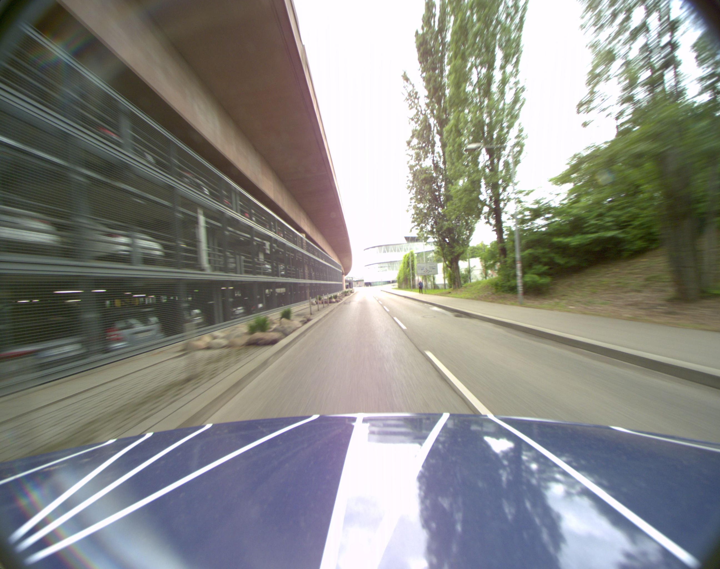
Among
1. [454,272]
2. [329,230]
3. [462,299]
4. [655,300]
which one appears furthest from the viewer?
[329,230]

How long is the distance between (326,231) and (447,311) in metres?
27.7

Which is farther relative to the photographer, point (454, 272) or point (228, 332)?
point (454, 272)

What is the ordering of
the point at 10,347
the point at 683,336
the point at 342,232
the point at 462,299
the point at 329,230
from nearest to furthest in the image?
the point at 10,347 < the point at 683,336 < the point at 462,299 < the point at 329,230 < the point at 342,232

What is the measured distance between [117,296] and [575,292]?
1761cm

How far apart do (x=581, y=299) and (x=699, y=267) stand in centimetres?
429

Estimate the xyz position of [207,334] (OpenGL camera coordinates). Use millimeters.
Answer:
(-5025, -1553, -8250)

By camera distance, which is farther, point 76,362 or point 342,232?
point 342,232

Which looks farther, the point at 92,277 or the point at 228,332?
the point at 228,332

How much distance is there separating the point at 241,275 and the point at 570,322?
12496 mm

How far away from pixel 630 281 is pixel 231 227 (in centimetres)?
1695

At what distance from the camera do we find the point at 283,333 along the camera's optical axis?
7.77 meters

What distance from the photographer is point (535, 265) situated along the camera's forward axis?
16533mm

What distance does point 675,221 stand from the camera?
25.7 ft

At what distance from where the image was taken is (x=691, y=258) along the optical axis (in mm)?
7691

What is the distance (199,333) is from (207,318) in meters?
0.61

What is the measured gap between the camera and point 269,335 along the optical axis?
757 centimetres

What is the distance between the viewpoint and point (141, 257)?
7017 mm

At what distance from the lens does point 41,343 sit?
4.09 m

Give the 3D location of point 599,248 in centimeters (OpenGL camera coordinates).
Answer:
(1231, 199, -1308)

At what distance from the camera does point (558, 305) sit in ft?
39.8

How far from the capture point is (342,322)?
11495mm

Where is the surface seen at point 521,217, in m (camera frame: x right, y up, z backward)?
(9.43, 4.10, -14.88)
